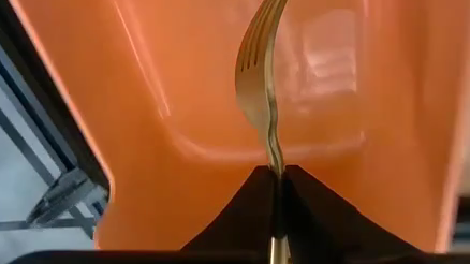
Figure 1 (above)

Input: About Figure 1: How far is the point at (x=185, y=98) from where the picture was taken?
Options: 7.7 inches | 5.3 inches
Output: 7.7 inches
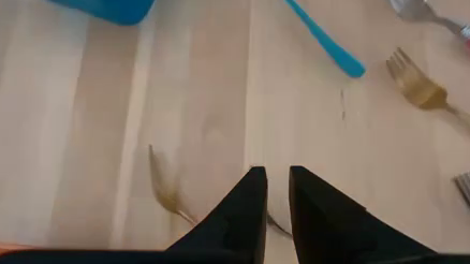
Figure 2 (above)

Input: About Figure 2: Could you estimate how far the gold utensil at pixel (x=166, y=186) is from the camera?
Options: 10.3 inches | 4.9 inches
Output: 10.3 inches
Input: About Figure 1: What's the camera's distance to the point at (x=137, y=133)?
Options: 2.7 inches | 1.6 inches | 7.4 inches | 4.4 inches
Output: 7.4 inches
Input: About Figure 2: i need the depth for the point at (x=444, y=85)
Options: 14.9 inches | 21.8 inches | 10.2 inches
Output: 10.2 inches
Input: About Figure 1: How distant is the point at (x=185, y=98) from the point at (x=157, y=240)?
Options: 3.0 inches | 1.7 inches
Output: 3.0 inches
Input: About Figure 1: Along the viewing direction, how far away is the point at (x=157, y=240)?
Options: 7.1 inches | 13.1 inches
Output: 7.1 inches
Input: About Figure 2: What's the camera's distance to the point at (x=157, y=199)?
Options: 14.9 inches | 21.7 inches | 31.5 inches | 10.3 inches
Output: 10.3 inches
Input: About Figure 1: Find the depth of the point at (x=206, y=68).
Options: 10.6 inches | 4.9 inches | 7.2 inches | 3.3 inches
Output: 7.2 inches
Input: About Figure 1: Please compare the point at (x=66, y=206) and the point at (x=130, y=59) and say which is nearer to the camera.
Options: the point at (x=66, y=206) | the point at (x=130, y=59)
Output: the point at (x=130, y=59)
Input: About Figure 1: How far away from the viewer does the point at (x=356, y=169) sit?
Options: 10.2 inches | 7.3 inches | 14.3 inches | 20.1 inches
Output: 7.3 inches
